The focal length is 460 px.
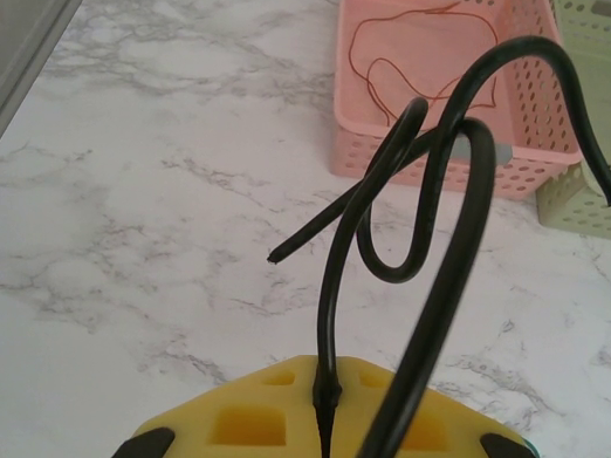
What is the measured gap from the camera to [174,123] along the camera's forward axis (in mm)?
439

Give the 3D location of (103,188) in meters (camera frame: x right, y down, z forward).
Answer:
(-0.174, -0.035, 0.399)

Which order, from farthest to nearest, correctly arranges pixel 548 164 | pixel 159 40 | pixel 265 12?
1. pixel 265 12
2. pixel 159 40
3. pixel 548 164

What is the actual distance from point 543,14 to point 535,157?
0.627ft

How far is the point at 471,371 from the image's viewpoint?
355mm

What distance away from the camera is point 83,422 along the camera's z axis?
1.023ft

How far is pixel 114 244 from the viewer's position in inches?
14.79

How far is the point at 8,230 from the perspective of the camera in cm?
37.2

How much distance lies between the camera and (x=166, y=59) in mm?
478

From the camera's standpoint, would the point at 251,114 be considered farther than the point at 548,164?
Yes

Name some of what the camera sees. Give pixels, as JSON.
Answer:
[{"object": "stiff black cable", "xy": [421, 212]}]

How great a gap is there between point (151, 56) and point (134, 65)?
0.020m

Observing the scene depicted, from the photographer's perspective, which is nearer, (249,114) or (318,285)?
(318,285)

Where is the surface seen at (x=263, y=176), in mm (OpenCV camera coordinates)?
(-38, -48, 422)

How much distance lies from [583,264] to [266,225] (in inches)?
11.66

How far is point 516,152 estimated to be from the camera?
0.359 metres

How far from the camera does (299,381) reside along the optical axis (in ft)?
0.259

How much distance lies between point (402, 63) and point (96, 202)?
345mm
